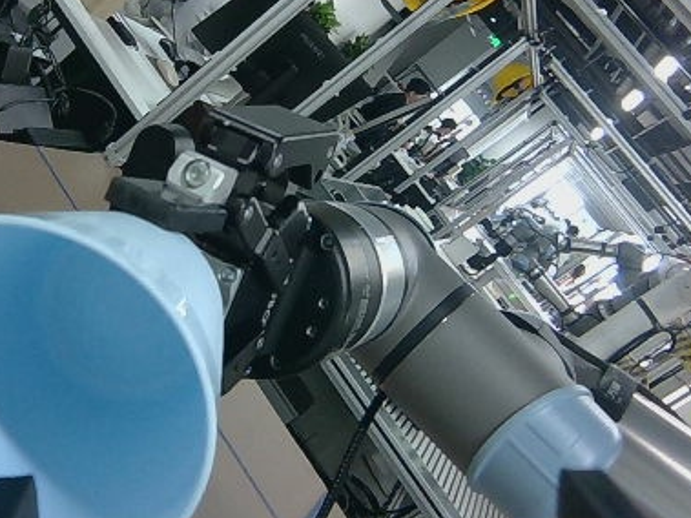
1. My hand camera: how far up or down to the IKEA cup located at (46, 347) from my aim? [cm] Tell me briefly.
A correction of 0.7 cm up.
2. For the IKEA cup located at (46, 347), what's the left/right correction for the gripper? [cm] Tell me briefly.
About 6.1 cm to the left, I think.
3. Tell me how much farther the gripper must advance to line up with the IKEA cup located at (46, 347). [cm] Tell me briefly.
Something like 6.9 cm.
